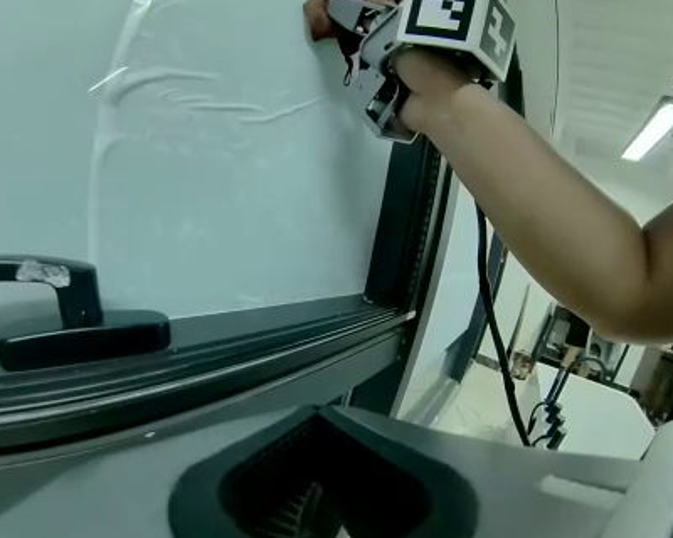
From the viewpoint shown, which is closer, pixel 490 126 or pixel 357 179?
pixel 490 126

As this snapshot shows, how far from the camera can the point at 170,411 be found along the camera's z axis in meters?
0.15

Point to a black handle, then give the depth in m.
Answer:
[81, 300], 0.109 m

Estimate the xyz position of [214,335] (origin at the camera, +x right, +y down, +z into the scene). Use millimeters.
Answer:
(-104, 56, 197)

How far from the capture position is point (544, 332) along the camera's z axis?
2.45 metres

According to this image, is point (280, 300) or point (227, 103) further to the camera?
point (280, 300)

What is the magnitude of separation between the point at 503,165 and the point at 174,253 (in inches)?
10.96

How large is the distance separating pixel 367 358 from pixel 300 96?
36.1 centimetres

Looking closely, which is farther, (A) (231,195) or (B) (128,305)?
(A) (231,195)

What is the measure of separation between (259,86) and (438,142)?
0.18 m

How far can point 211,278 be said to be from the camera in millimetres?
227

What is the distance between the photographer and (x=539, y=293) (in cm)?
240.9

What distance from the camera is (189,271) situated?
0.685 ft

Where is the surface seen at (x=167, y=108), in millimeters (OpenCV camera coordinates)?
(-132, -131, 160)

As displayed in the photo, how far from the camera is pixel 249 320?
0.24 metres

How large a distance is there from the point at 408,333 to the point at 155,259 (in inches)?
16.27

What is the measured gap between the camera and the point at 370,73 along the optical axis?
22.0cm

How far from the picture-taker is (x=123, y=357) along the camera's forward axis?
0.428 ft
